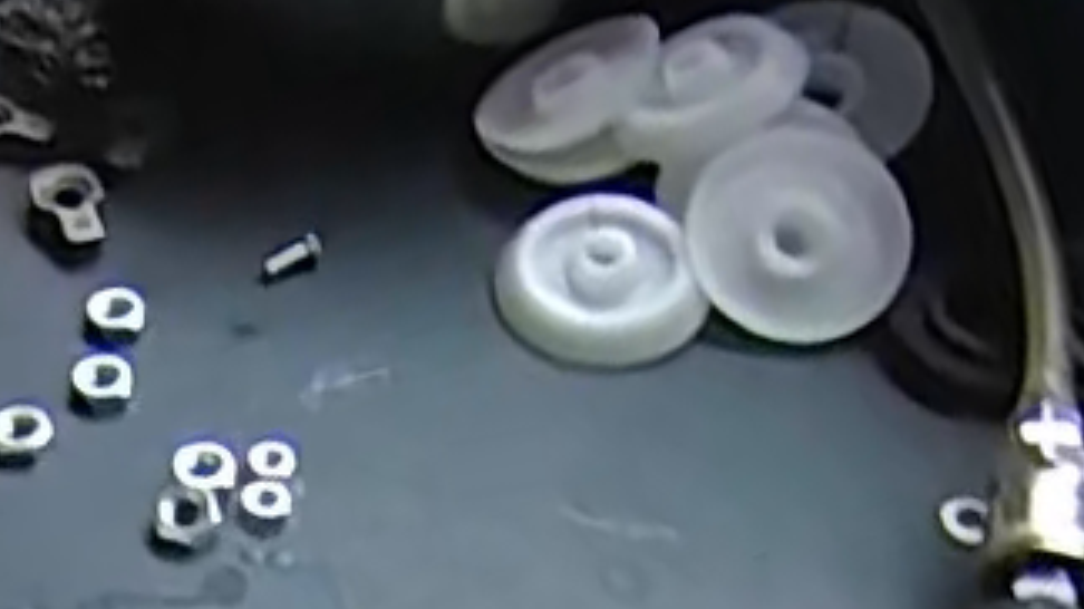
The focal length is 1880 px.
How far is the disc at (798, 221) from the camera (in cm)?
43.2
